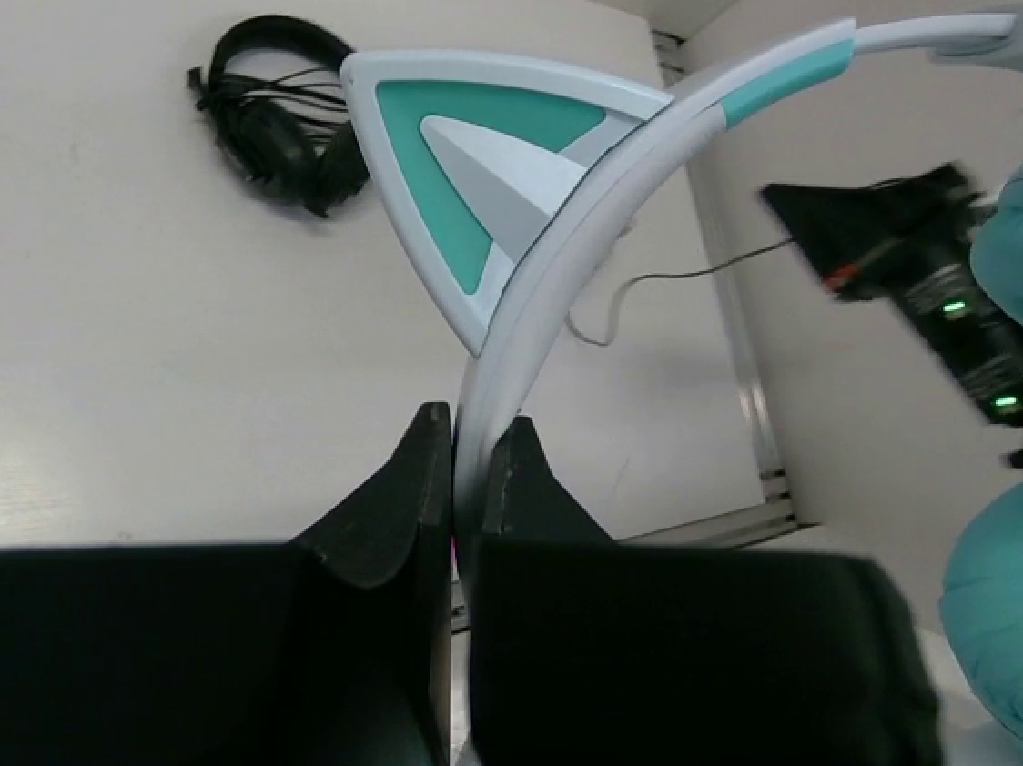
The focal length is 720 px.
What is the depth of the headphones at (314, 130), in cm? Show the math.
True size ≈ 17.6 cm
Opposite edges: (226, 33), (362, 184)
Apparent size = sqrt((362 - 226)^2 + (184 - 33)^2) = 203 px
Distance from the camera = focal length * true size / apparent size = 720 * 17.6 / 203 = 62.4 cm
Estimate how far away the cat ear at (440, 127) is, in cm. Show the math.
True size ≈ 4.1 cm
Opposite edges: (350, 60), (554, 212)
Apparent size = sqrt((554 - 350)^2 + (212 - 60)^2) = 254 px
Distance from the camera = focal length * true size / apparent size = 720 * 4.1 / 254 = 11.6 cm
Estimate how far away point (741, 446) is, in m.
0.896
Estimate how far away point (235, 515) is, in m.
0.546
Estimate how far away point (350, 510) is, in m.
0.090
